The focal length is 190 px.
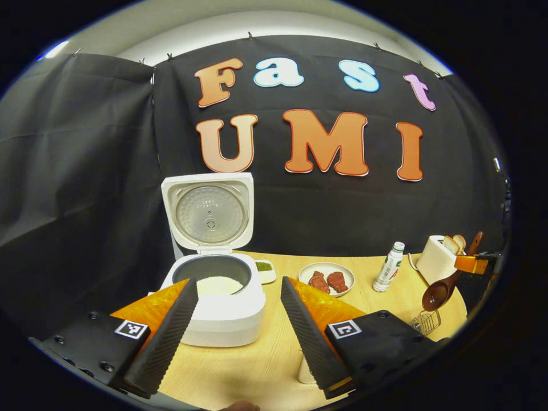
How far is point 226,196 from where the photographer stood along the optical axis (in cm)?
44.6

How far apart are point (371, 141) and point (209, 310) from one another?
2.695 ft

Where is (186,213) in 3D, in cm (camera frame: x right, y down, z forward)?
(-23.4, 2.5, 45.3)

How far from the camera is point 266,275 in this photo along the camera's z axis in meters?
0.629

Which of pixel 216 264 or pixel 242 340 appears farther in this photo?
pixel 216 264

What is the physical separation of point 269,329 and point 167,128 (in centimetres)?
115.5

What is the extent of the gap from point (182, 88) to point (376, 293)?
54.55 inches

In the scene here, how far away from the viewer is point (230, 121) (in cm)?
75.3

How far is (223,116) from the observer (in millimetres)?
752

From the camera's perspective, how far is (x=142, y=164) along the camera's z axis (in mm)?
765

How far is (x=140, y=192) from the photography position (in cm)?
76.7

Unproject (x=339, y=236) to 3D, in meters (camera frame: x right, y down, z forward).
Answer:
(0.307, 0.156, 0.791)

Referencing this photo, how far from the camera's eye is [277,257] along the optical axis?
2.535ft

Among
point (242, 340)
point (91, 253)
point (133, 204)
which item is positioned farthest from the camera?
point (133, 204)

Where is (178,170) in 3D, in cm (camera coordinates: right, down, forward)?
(-53.5, -23.4, 91.8)

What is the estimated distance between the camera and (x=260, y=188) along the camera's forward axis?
81.0 cm

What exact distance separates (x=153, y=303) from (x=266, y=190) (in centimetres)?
74.1

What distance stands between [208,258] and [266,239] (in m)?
0.421

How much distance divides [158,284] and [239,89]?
1339 millimetres

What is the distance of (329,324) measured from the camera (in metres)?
0.072

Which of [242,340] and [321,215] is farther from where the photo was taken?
[321,215]

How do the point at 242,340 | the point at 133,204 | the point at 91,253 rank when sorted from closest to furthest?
the point at 242,340 < the point at 91,253 < the point at 133,204
